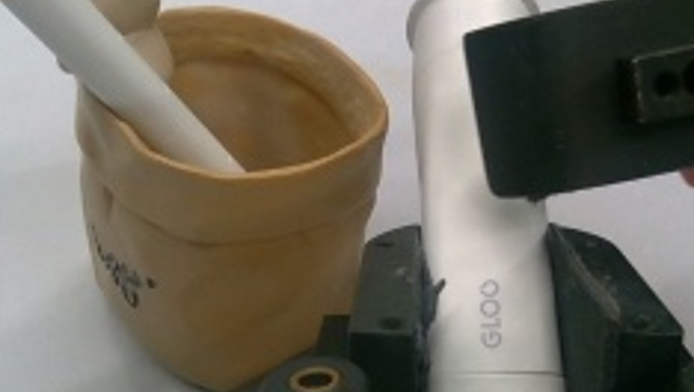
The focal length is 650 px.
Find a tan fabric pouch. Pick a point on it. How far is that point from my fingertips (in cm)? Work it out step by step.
Where the fingertips would meet: at (475, 284), depth ≈ 11.2 cm
Tan fabric pouch: at (223, 250), depth ≈ 14.3 cm
Forward = object depth − fingertip depth = 14.3 − 11.2 = 3.1 cm
Right of the fingertips ≈ -5.3 cm
Down from the fingertips ≈ -0.7 cm
Total distance = √(forward² + right² + down²) = √(3.1² + (-5.3)² + (-0.7)²) = 6.2 cm
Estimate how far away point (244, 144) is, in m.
0.202
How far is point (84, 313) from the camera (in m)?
0.193
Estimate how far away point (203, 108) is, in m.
0.193
